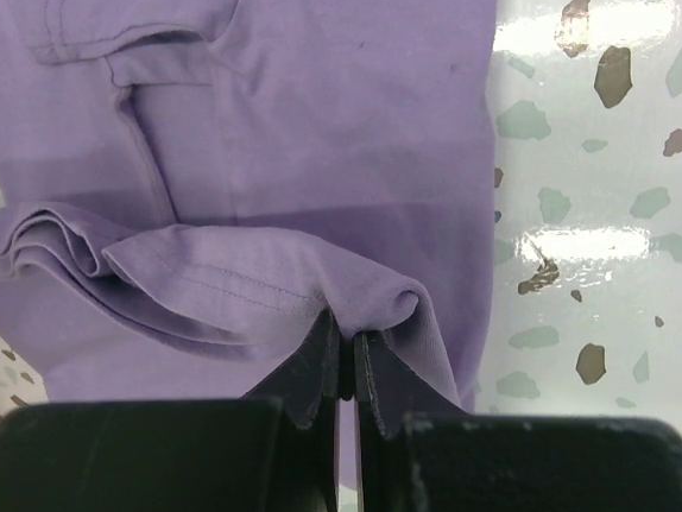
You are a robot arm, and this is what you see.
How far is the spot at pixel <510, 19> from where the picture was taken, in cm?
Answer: 16.8
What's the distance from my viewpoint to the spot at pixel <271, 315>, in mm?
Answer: 149
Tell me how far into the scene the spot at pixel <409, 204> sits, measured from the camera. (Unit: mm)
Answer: 194
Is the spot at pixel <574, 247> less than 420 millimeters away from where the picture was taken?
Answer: Yes.
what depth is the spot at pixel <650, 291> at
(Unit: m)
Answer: 0.186
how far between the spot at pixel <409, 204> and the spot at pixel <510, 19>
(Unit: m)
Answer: 0.077
